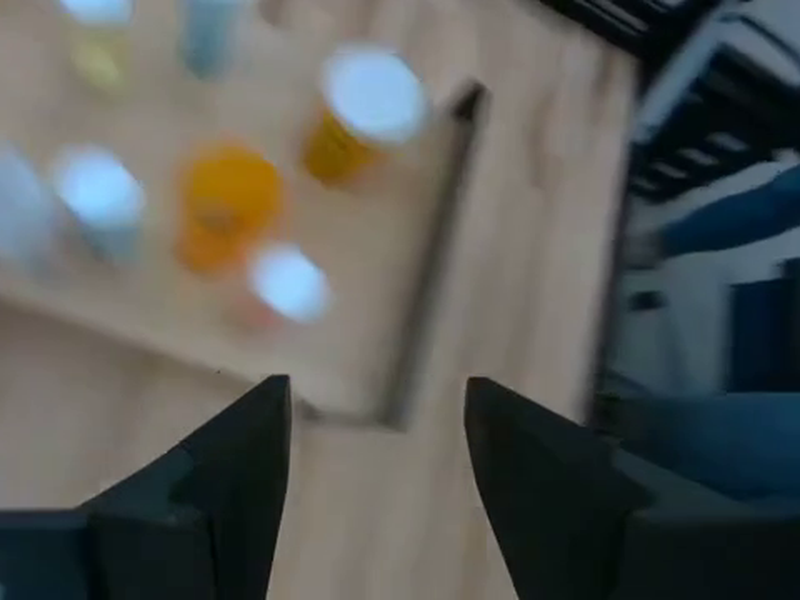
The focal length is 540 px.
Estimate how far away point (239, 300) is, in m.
0.274
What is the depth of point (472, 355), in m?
0.475
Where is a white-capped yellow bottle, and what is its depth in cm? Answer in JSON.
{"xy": [99, 50], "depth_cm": 27.4}
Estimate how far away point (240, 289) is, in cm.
27.5
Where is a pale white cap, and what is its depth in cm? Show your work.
Position in the image: (287, 280)
Opposite edges: (259, 253), (319, 313)
Apparent size = √((319 - 259)² + (313 - 253)²) = 85 px
Actual size ≈ 3.4 cm
Depth = focal length · actual size / apparent size = 540 · 3.4 / 85 = 21.6 cm
